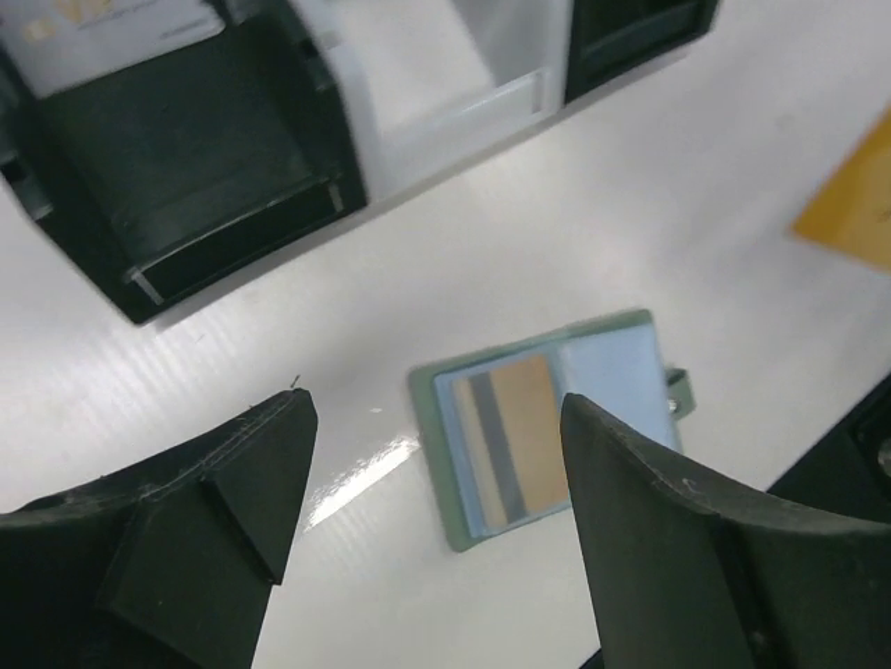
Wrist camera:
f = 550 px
Tell me the along-axis distance from the gripper's tips to the yellow card.
about 239 millimetres
State the lateral offset of the yellow card with respect to the gripper tips.
right: 292 millimetres
Which way to the grey-green bifold card holder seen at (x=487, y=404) from the tool tip, left or right?
right
Along the approach direction, how far is the grey-green bifold card holder past the fingertips?
about 81 millimetres
